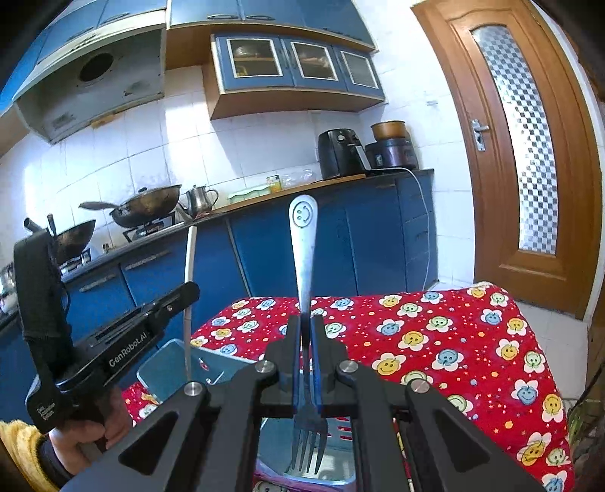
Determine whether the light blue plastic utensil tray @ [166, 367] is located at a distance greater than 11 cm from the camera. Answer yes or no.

Yes.

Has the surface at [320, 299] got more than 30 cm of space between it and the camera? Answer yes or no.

Yes.

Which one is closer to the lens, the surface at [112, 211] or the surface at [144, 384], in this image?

That's the surface at [144, 384].

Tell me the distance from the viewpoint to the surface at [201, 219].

About 65.2 cm.

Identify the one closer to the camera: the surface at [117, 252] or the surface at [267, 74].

That would be the surface at [117, 252].

